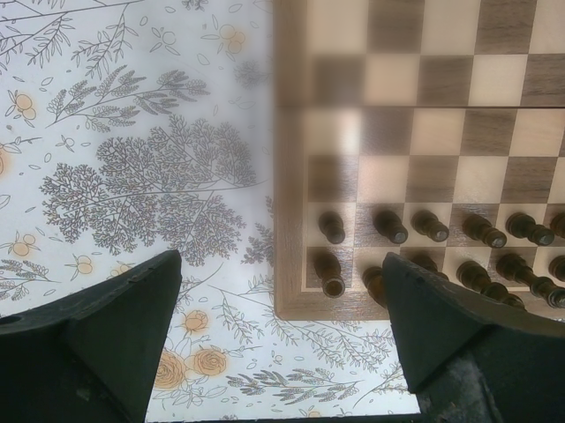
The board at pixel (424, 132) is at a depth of twenty centimetres.
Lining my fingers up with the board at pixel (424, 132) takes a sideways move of nine centimetres right.
